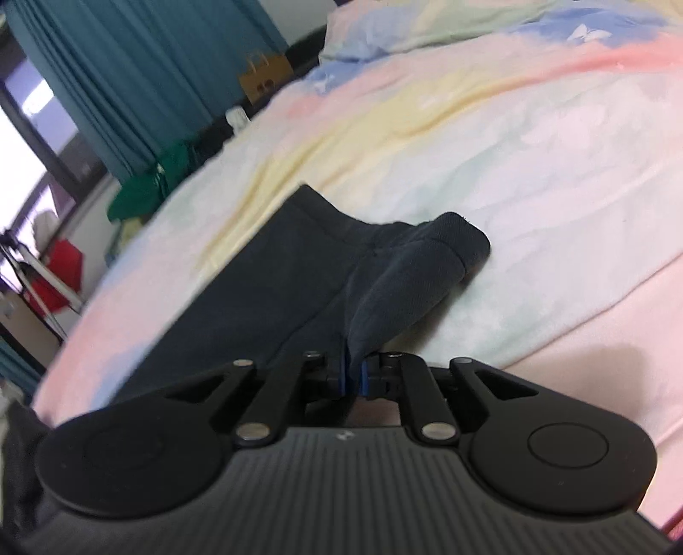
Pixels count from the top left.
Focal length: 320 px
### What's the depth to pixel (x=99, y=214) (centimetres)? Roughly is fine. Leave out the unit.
135

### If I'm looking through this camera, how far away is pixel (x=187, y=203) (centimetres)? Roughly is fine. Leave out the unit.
51

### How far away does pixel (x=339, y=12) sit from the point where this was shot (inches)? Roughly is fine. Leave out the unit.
29

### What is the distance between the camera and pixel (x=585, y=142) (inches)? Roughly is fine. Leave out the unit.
7

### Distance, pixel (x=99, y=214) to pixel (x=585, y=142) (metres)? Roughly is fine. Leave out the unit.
1.96

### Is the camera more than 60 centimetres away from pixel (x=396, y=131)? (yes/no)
No.

